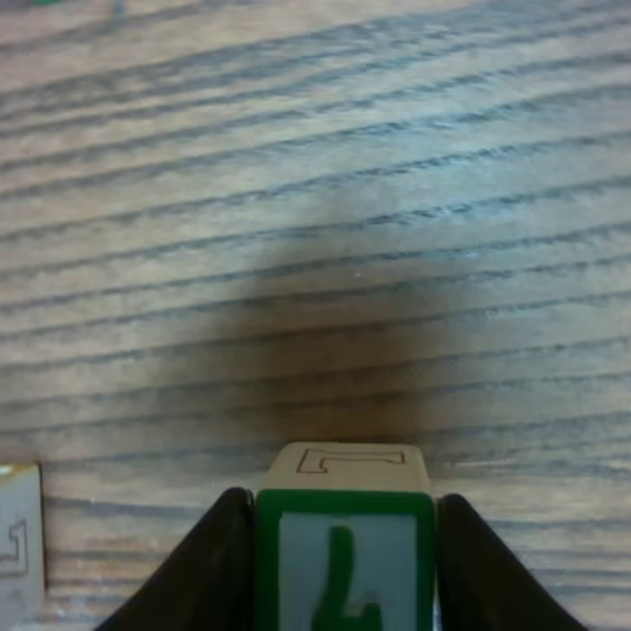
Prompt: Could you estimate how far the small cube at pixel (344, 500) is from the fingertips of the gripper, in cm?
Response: 1.7

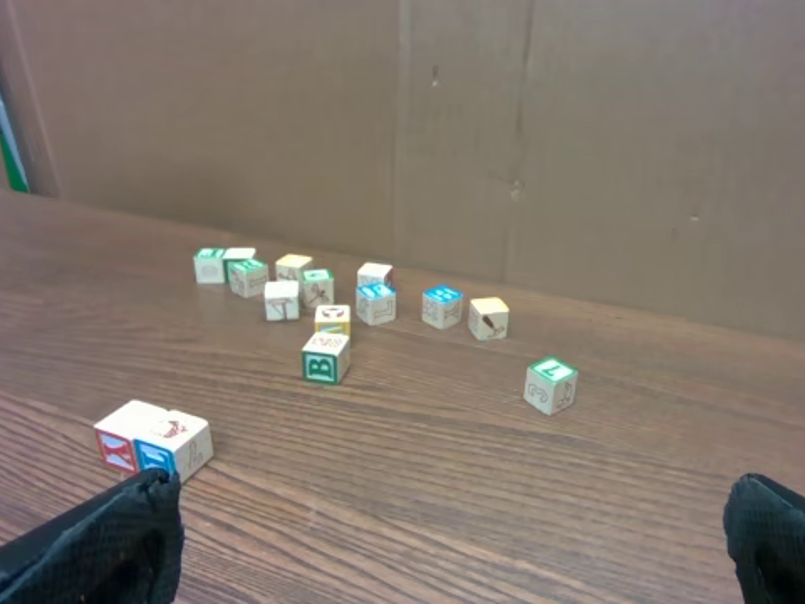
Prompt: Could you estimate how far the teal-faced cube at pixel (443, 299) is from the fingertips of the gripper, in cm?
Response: 44.1

